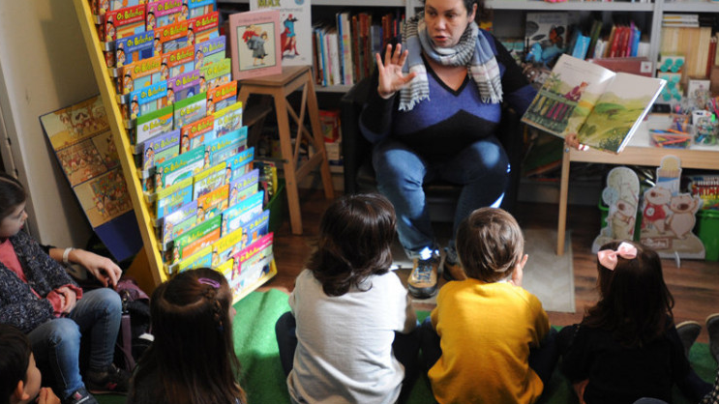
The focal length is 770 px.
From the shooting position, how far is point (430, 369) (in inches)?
89.5

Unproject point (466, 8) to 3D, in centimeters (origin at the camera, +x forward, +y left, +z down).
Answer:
(291, -41, -74)

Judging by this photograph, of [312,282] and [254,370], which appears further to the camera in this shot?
[254,370]

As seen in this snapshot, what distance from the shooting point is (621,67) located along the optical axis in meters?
3.24

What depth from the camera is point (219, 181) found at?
276cm

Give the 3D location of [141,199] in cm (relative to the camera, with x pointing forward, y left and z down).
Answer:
(253, 71, -1)

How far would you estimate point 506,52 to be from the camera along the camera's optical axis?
3137mm

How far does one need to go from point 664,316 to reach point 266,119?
2.45 metres

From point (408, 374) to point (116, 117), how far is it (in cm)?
122

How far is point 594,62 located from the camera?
3.28 metres

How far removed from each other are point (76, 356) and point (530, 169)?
7.40 ft

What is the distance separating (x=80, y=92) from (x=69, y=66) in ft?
0.34

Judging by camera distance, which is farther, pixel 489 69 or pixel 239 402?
pixel 489 69

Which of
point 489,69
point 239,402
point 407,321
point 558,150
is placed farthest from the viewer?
point 558,150

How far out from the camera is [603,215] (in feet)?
10.7

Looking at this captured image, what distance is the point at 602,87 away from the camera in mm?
2973

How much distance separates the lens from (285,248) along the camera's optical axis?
3.38m

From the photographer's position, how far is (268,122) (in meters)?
4.01

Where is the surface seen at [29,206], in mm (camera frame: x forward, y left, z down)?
(2585, 1105, 15)

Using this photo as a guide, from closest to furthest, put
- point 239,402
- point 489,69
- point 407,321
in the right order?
1. point 239,402
2. point 407,321
3. point 489,69

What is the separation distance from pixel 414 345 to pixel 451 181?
0.89 m

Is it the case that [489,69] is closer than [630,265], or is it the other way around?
[630,265]

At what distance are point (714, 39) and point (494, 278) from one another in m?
1.83
